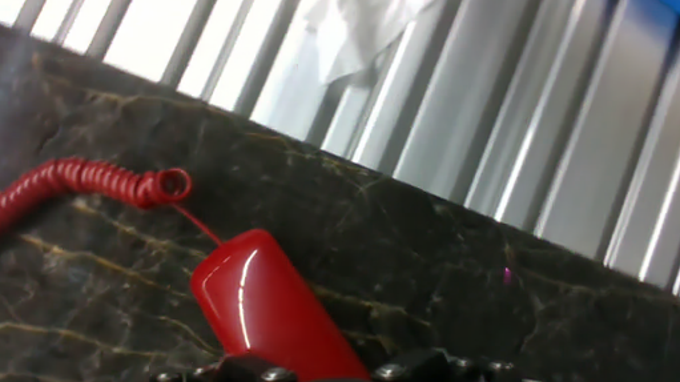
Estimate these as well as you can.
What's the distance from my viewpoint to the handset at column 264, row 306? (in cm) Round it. Its depth is about 27 cm.
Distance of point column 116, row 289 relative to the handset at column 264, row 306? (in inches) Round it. Approximately 3 in.
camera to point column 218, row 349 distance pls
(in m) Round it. It's 0.29 m away.
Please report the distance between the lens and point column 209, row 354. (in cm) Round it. 29 cm from the camera.
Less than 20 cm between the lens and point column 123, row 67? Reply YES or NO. NO.
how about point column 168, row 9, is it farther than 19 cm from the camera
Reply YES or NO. YES.
